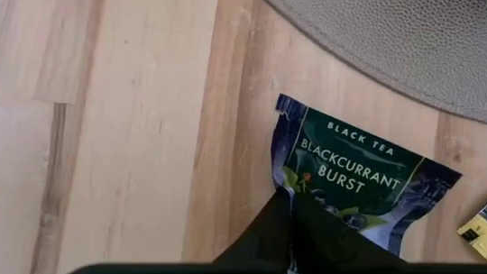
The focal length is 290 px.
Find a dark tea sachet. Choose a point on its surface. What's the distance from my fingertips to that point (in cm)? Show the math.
Where the fingertips would meet: at (291, 207), depth ~ 11.0 cm
Dark tea sachet: at (379, 186), depth ~ 10.3 cm
Ahead = object depth - fingertip depth = 10.3 - 11.0 = -0.7 cm
Right of the fingertips ~ 3.1 cm
Down from the fingertips ~ -0.9 cm
Distance = sqrt(ahead**2 + right**2 + down**2) = sqrt((-0.7)**2 + 3.1**2 + (-0.9)**2) = 3.3 cm
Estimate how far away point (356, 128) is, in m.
0.102
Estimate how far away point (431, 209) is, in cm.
10.3
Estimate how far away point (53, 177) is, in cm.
10.6
